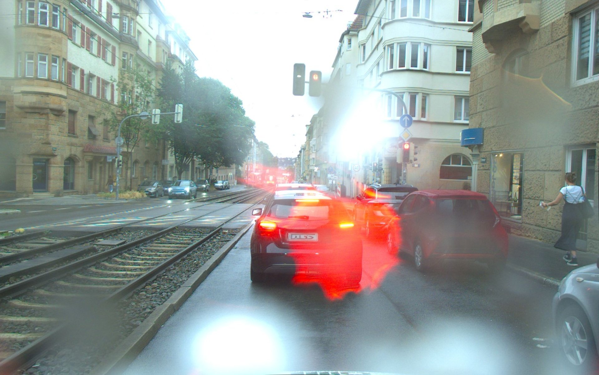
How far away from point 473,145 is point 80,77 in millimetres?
31104

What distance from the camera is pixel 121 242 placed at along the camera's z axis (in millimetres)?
12686

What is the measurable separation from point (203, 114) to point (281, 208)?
164 ft

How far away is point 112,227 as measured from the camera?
15.7 m

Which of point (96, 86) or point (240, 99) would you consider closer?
point (96, 86)

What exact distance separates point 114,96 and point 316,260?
4318cm

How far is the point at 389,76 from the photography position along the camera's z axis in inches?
1366

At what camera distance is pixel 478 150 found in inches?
725

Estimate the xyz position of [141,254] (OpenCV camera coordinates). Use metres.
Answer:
(-3.68, 1.51, 11.37)

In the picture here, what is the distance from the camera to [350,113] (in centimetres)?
5693

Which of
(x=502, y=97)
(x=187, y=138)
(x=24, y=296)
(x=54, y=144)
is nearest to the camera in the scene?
(x=24, y=296)

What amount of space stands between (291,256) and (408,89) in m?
28.3

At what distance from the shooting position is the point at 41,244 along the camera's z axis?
488 inches

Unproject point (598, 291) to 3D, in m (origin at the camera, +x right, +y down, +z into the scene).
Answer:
(2.39, 0.83, 4.09)

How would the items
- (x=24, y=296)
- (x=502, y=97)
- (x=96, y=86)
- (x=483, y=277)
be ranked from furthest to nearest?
(x=96, y=86)
(x=502, y=97)
(x=483, y=277)
(x=24, y=296)

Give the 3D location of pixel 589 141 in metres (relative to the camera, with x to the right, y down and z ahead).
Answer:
(6.63, -0.96, 11.71)

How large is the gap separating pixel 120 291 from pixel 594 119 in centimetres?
1059

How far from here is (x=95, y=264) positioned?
32.3 feet

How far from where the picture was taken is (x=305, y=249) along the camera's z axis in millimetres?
7531

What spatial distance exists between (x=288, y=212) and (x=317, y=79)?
49.5 ft

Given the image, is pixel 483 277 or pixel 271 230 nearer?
pixel 271 230

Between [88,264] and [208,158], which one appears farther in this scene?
[208,158]

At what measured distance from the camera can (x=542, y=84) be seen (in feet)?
45.8
